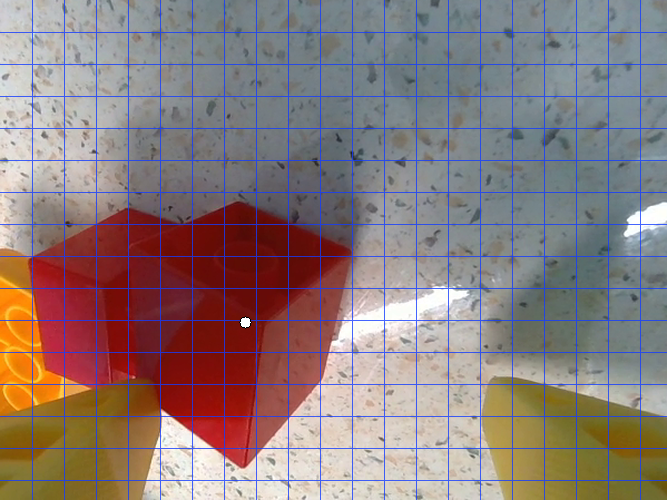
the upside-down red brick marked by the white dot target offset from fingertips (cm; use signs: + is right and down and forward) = -1.3, -2.7, -0.9
